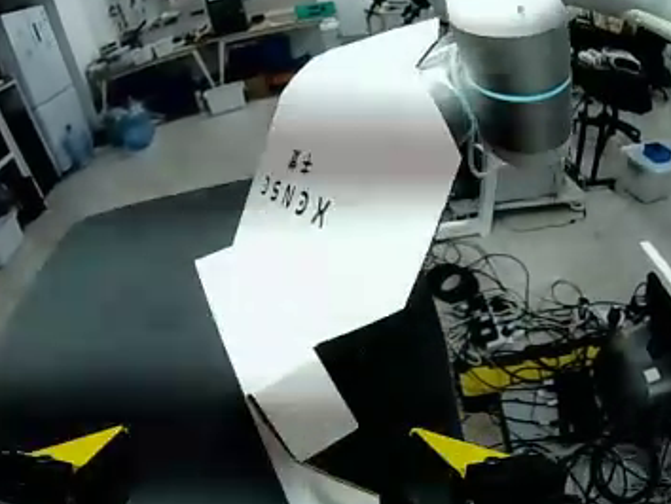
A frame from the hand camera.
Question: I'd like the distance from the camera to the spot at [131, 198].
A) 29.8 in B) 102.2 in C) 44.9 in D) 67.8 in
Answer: B) 102.2 in

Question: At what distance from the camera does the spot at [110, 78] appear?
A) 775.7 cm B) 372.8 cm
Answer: B) 372.8 cm

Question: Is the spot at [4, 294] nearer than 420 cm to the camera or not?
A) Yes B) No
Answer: A) Yes

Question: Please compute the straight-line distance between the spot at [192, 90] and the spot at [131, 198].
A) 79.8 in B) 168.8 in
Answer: A) 79.8 in

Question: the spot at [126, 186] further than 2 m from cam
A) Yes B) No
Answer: A) Yes

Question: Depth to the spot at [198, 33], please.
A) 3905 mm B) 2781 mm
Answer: A) 3905 mm

